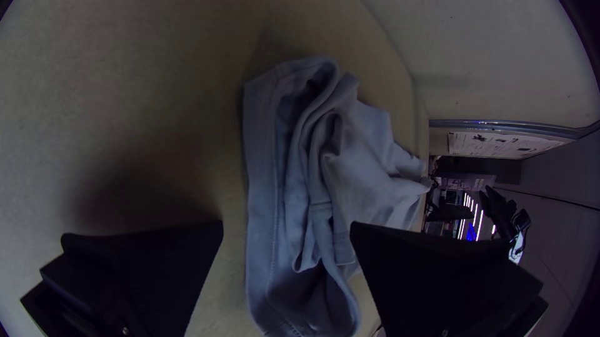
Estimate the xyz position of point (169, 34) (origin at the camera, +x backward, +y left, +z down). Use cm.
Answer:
(-8.2, 6.0, -7.1)

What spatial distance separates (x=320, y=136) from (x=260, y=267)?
3.72 inches

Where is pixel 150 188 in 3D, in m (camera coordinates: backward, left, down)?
(-0.086, 0.063, 0.008)

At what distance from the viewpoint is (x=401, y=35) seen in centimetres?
33.5

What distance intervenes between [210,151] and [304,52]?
11.5cm

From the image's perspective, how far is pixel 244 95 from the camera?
117 mm

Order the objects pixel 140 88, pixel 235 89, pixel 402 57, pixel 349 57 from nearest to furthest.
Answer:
pixel 140 88 < pixel 235 89 < pixel 349 57 < pixel 402 57

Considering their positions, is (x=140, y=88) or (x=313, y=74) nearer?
(x=140, y=88)

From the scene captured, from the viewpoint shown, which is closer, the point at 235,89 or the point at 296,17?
the point at 235,89

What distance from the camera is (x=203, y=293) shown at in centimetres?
10.7

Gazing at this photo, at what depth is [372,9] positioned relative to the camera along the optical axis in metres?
0.281

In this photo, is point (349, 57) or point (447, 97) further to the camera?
point (447, 97)

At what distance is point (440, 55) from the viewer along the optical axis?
362 mm

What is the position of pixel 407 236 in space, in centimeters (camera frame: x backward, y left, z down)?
(-6.6, -4.3, 2.3)

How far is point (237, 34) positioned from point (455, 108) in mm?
917

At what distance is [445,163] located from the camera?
11.629ft

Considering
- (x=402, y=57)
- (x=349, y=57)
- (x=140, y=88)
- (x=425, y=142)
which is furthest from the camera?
(x=425, y=142)

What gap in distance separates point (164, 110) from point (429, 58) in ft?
1.857

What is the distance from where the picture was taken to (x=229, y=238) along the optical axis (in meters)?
0.120

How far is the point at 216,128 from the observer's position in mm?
110

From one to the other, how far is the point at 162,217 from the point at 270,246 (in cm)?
7.0

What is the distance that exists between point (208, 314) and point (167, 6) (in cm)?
18.3

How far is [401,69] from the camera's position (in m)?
0.419
